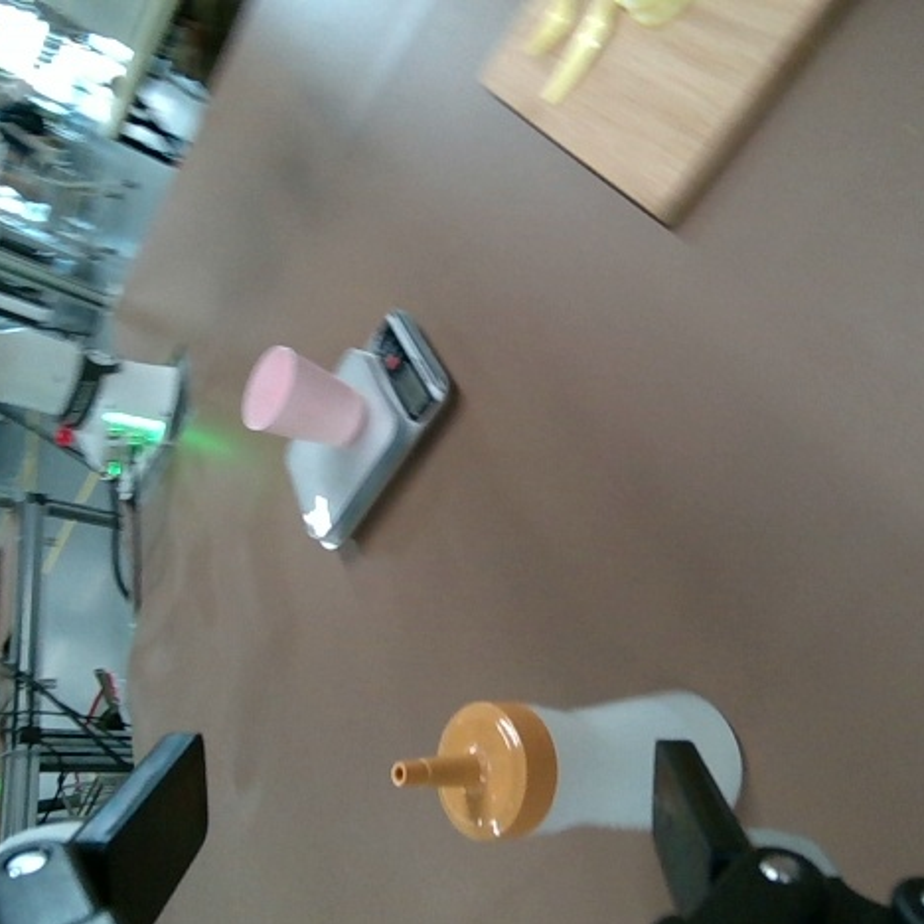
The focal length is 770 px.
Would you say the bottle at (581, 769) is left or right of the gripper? Hmm, right.
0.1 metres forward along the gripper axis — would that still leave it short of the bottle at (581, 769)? yes
